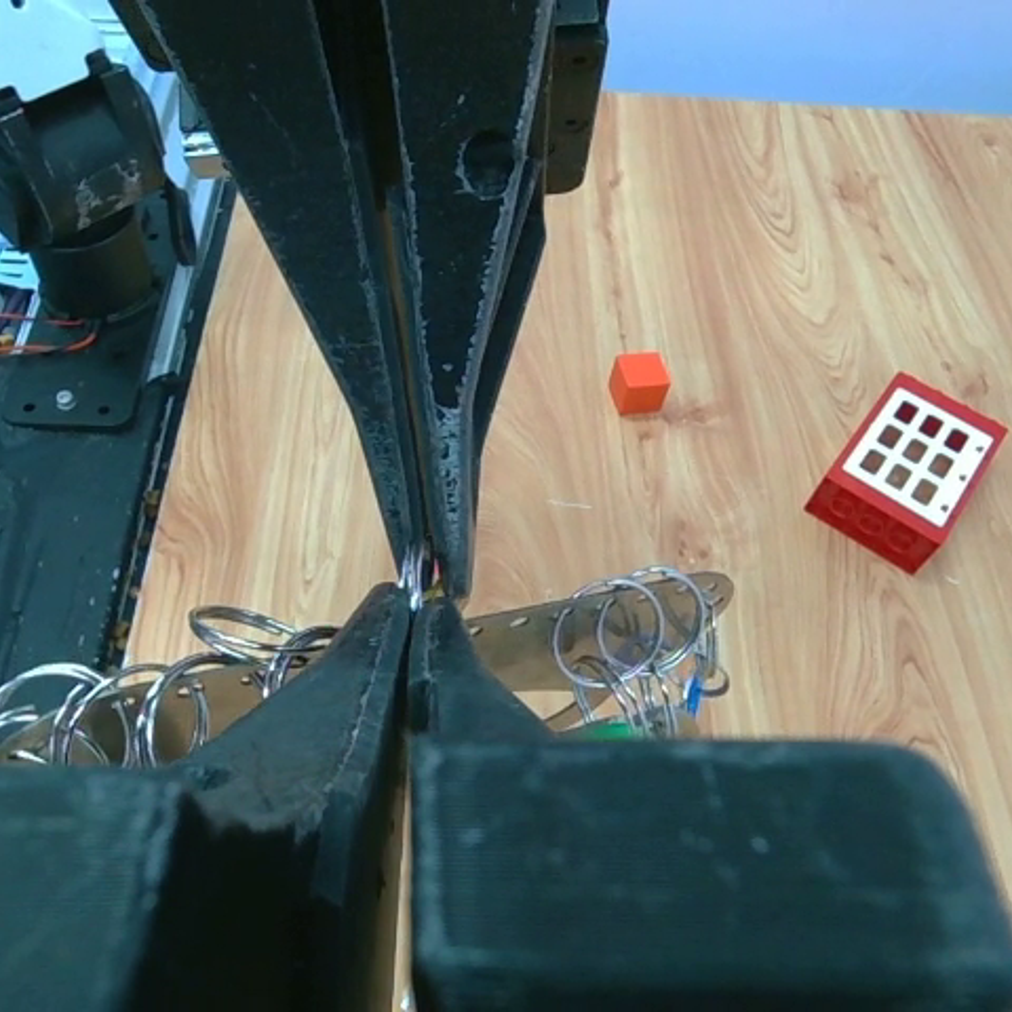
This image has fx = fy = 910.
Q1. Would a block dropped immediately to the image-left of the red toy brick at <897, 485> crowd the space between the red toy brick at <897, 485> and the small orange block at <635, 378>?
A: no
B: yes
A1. B

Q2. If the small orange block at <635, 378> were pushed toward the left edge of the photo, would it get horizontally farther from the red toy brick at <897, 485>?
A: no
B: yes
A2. B

